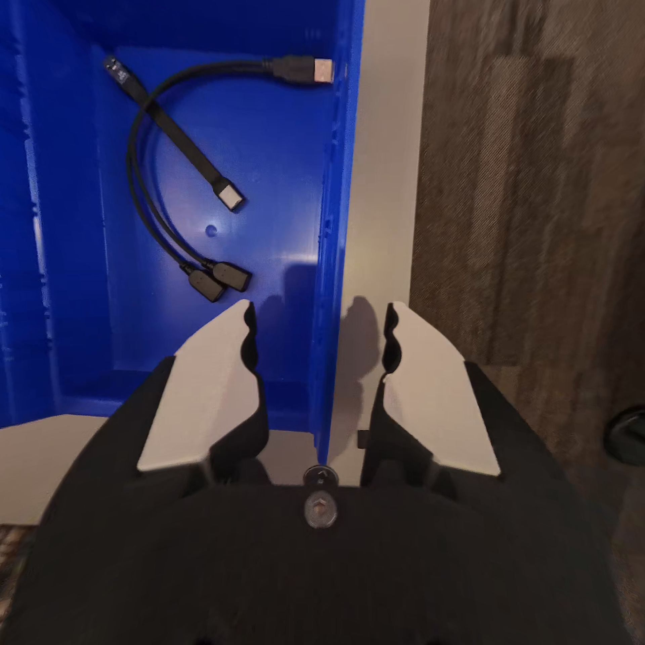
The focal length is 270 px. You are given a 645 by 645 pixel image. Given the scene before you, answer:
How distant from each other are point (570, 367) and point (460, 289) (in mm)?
521

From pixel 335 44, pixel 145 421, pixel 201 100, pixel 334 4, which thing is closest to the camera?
pixel 145 421

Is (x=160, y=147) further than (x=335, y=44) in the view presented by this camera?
Yes

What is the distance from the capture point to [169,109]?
0.702ft

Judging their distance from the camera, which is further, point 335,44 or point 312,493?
point 335,44

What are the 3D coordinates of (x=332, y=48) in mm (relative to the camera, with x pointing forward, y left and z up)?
(190, -7, 193)

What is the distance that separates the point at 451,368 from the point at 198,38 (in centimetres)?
27.8

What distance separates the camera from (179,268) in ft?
0.774

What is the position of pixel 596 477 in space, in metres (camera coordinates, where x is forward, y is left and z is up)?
(1.085, -1.099, -0.622)

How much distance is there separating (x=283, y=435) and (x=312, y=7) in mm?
321

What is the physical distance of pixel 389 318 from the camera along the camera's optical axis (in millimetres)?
122

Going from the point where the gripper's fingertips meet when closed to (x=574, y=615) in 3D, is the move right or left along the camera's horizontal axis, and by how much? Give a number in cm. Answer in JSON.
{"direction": "right", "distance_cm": 3.8}

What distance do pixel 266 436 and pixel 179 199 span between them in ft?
0.745

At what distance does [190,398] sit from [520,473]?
8.2cm

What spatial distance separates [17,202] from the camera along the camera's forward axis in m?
0.170

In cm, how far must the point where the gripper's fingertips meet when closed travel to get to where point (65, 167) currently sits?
21.9

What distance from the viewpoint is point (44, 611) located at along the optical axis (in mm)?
41

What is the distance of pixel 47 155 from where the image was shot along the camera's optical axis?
184 mm

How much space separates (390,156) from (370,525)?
24.6 cm

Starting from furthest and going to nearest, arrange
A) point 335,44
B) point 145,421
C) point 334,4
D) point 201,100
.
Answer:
1. point 201,100
2. point 335,44
3. point 334,4
4. point 145,421

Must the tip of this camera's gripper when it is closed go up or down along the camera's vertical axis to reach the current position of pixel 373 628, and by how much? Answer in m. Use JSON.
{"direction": "down", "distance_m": 0.051}

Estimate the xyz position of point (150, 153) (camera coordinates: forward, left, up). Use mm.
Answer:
(220, 140, 138)

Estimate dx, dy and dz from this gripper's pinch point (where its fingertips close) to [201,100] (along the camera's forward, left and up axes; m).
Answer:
(0.069, 0.095, 0.165)

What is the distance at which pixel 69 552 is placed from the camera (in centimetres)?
4.7

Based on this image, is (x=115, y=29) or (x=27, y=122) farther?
(x=115, y=29)

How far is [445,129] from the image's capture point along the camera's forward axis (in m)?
0.878

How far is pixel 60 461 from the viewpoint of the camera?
0.897 feet
